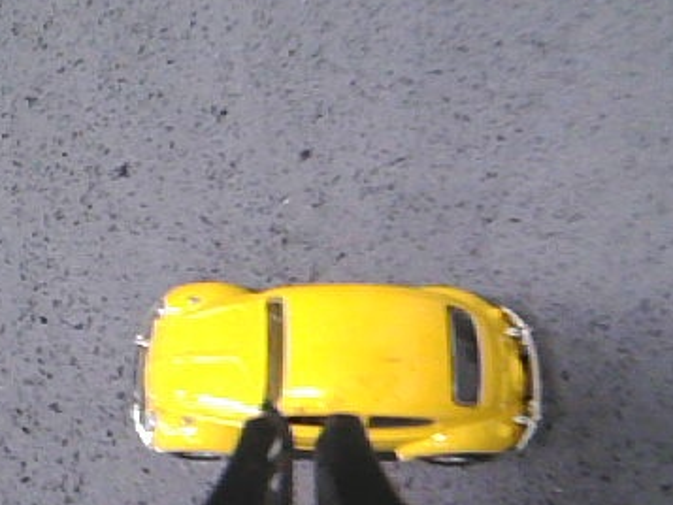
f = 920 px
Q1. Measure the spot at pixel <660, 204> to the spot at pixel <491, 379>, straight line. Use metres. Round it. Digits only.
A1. 0.09

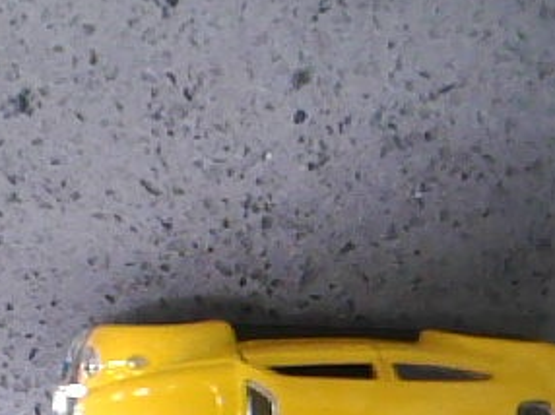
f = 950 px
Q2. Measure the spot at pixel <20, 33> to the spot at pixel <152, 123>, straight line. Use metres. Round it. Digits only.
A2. 0.03

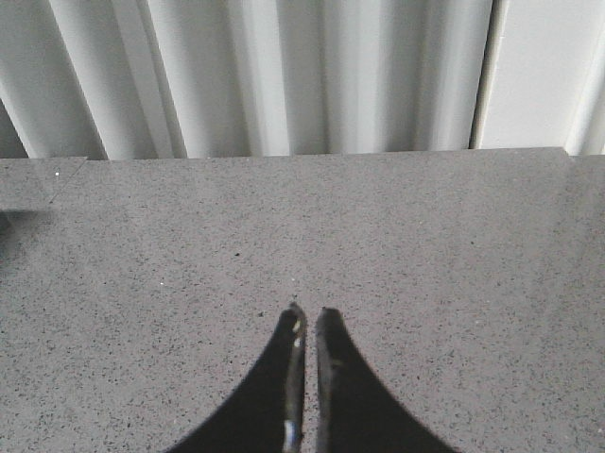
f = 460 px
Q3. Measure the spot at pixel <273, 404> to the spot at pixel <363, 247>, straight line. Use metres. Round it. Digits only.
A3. 0.43

